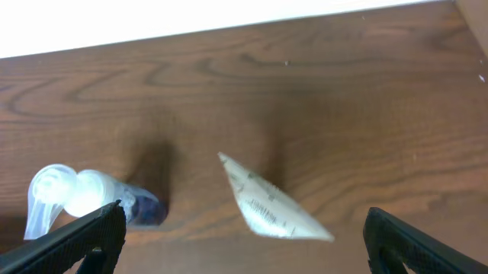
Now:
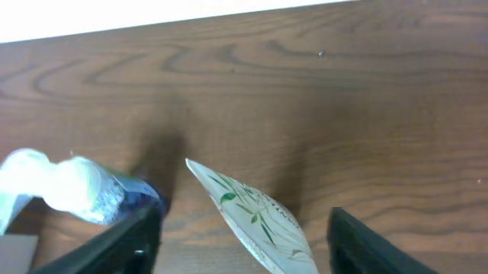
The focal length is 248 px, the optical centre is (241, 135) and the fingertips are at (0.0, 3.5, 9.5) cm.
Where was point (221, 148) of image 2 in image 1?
[209, 151]
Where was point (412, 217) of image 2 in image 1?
[370, 191]
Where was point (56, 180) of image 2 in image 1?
[80, 189]
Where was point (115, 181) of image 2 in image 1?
[125, 188]
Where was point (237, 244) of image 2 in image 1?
[236, 232]
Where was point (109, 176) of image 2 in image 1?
[119, 183]
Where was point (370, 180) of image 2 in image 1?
[335, 165]
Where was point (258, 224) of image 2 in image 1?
[276, 200]
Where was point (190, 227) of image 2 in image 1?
[189, 224]
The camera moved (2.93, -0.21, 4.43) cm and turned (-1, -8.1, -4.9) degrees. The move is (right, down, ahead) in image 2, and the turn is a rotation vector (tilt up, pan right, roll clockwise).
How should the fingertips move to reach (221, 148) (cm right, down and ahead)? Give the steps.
Match in image 1: (209, 151)
Lens distortion: small
Without the rotation = (209, 151) rotated by (1, 8.1, 4.9) degrees = (243, 145)
Parallax in x = 243 - 221 = 22 px
Pixels from centre = 243 - 241 = 2 px
Depth = (focal length * move right - pixels from centre * move ahead) / parallax = (248 * 2.93 - 2 * 4.43) / 22 = (726.64 - 8.86) / 22 = 717.78 / 22 = 32.6 cm
Right of the camera = (x - centre x) * depth / focal length = (221 - 241) * 32.6 / 248 = -2.6 cm
Down from the camera = (y - centre y) * depth / focal length = (148 - 135) * 32.6 / 248 = 1.7 cm
From the fingertips = (right, down, depth) - fingertips = (-2.6, 1.7, 32.6) - (0.0, 3.5, 9.5) = (-2.6, -1.8, 23.1) cm
Between the fingers? no
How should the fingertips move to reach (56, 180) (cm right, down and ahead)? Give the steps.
Match in image 1: (80, 189)
Lens distortion: small
Without the rotation = (80, 189) rotated by (1, 8.1, 4.9) degrees = (123, 169)
Parallax in x = 123 - 56 = 67 px
Pixels from centre = 123 - 241 = -118 px
Depth = (focal length * move right - pixels from centre * move ahead) / parallax = (248 * 2.93 - (-118) * 4.43) / 67 = (726.64 - (-522.74)) / 67 = 1249.38 / 67 = 18.6 cm
Right of the camera ≈ -14.1 cm
Down from the camera ≈ 3.4 cm
From the fingertips = (right, down, depth) - fingertips = (-14.1, 3.4, 18.6) - (0.0, 3.5, 9.5) = (-14.1, -0.1, 9.1) cm
Between the fingers? no
